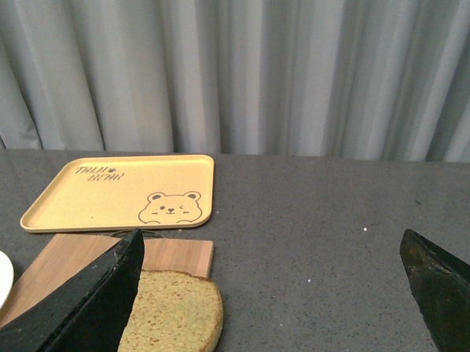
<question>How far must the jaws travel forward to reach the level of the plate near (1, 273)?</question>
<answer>0.197m</answer>
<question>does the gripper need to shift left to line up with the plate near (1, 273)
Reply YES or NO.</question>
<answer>YES</answer>
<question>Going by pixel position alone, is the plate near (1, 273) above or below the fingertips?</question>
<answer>below</answer>
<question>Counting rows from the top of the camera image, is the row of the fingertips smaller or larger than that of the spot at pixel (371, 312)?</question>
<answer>smaller</answer>
